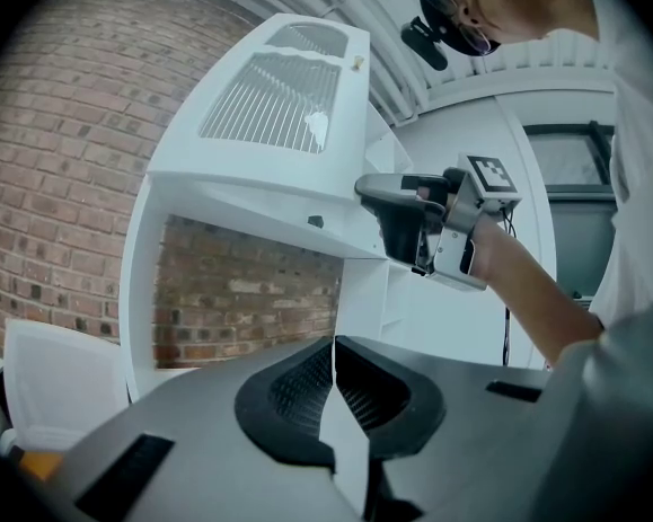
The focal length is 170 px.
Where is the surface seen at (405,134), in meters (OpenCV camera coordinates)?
(0.750, -1.207, 1.294)

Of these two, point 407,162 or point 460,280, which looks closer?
point 460,280

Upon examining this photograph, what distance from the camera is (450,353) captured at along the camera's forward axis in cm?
86.9

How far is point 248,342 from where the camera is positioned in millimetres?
575

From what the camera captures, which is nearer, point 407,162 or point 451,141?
point 407,162

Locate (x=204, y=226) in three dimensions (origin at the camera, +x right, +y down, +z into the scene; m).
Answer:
(-0.379, -0.106, 0.459)

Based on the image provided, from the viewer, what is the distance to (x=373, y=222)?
2.289ft

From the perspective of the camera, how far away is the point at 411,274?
836mm

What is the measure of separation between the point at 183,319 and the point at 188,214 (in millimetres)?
317

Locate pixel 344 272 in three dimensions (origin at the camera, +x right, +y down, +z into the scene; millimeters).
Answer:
(85, 53, 793)

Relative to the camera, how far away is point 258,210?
0.285 m

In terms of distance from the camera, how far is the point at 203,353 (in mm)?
459

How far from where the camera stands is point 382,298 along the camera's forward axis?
0.635 m

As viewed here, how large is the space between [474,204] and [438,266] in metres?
0.071

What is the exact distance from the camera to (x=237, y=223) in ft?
1.340

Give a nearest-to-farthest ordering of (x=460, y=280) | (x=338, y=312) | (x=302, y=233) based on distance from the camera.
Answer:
(x=460, y=280)
(x=302, y=233)
(x=338, y=312)

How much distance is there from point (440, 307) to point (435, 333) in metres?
0.176

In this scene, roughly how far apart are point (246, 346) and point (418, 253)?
648mm

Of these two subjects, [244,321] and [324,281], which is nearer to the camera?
[244,321]

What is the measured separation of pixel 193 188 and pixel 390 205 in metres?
0.275

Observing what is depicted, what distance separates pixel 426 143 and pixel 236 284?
5.626 ft

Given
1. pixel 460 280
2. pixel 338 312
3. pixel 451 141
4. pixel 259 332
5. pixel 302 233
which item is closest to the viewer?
pixel 460 280

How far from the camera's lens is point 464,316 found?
0.858 meters
